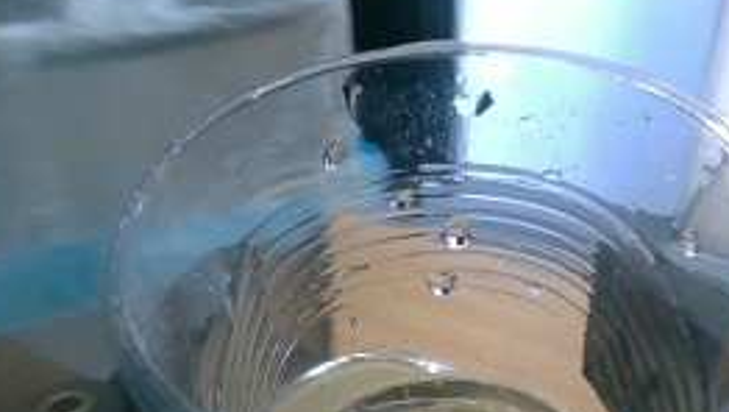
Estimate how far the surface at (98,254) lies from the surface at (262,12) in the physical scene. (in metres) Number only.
0.099
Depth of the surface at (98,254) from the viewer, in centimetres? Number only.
19.9
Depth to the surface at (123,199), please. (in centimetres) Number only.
20.0
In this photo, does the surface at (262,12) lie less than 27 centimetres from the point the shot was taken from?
yep
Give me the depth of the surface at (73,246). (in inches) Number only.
7.7
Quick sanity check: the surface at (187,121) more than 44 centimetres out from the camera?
nope
